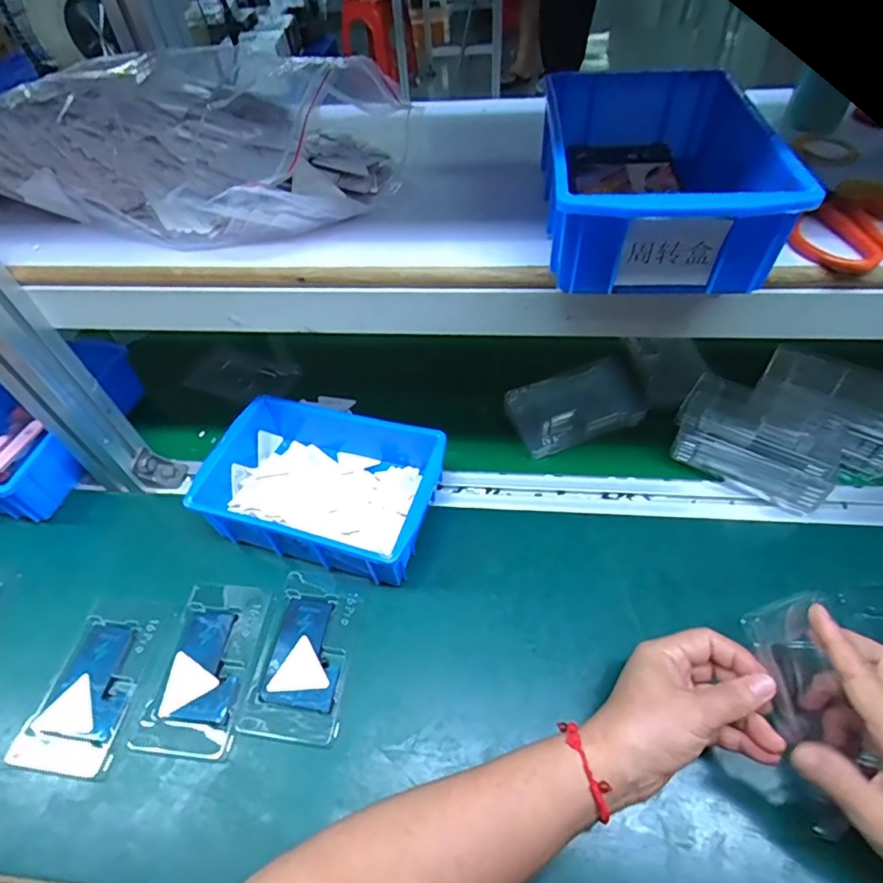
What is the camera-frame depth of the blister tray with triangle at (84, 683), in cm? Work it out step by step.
Edges: (143, 602), (49, 775)
Actual size across the line of sight: about 15.4 cm
Size in pixels = sqrt((143 - 49)^2 + (775 - 602)^2) = 197 px
Focal length: about 530 px
Distance from the camera = focal length * actual size / size in pixels = 530 * 15.4 / 197 = 41.4 cm
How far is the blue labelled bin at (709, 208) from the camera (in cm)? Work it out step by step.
Edges: (547, 191), (824, 191)
Actual size across the line of sight: about 18.6 cm
Size in pixels = 824 - 547 = 277 px
Distance from the camera = focal length * actual size / size in pixels = 530 * 18.6 / 277 = 35.6 cm
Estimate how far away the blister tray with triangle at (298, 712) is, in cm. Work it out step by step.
Edges: (315, 571), (285, 742)
Actual size across the line of sight: about 13.9 cm
Size in pixels = sqrt((315 - 285)^2 + (742 - 571)^2) = 174 px
Distance from the camera = focal length * actual size / size in pixels = 530 * 13.9 / 174 = 42.3 cm
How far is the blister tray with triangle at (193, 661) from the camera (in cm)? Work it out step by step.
Edges: (224, 585), (174, 757)
Actual size across the line of sight: about 14.3 cm
Size in pixels = sqrt((224 - 174)^2 + (757 - 585)^2) = 179 px
Distance from the camera = focal length * actual size / size in pixels = 530 * 14.3 / 179 = 42.3 cm
